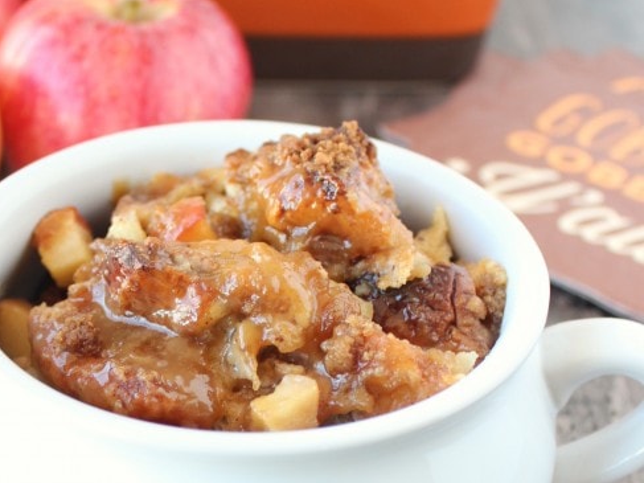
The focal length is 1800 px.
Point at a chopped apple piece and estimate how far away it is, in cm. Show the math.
Location: (62, 244)
Edge pixels: (62, 208), (62, 287)
Size in pixels = 287 - 208 = 79 px
Real size ≈ 1.6 cm
Depth = focal length × real size / size in pixels = 1800 × 1.6 / 79 = 36.5 cm
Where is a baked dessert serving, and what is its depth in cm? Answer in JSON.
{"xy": [257, 297], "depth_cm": 33.5}
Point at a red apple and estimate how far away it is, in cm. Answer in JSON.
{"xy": [115, 62], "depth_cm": 48.5}
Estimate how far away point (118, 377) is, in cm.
32.7
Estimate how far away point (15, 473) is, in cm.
32.5
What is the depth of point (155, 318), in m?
0.339
